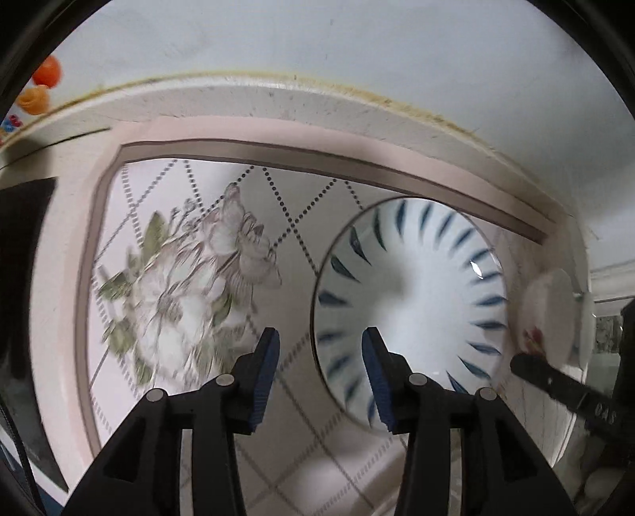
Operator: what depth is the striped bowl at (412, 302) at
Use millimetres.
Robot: 185
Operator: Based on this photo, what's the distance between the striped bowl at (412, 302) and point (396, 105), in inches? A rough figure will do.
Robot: 7
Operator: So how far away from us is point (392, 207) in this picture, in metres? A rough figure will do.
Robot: 0.19
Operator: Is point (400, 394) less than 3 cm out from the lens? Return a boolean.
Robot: false
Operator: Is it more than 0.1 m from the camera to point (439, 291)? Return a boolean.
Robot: true
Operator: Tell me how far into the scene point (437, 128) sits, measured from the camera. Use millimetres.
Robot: 189
